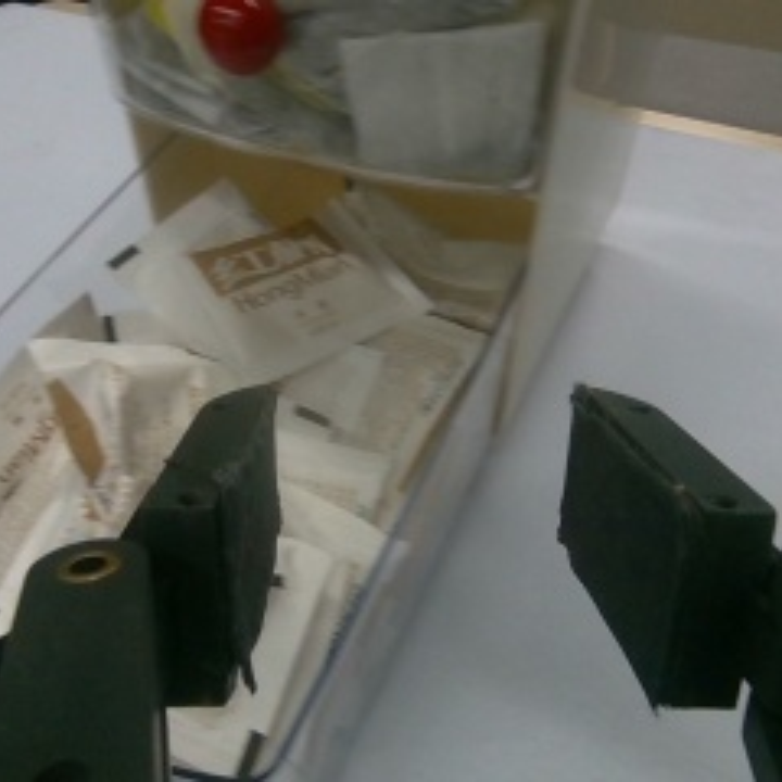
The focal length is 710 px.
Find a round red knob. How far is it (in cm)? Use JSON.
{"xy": [249, 50], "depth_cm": 13.9}
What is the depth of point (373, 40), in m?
0.141
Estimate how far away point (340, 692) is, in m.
0.162
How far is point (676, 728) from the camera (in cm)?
17.7
